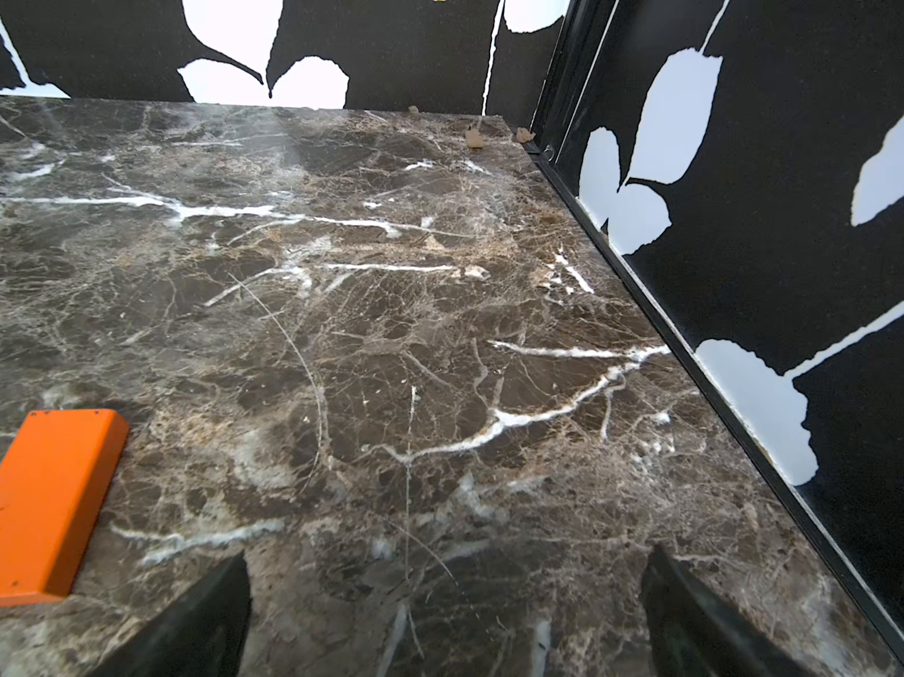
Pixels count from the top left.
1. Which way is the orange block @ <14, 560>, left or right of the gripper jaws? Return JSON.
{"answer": "left"}
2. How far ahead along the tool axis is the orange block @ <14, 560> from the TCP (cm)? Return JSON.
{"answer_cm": 1.6}
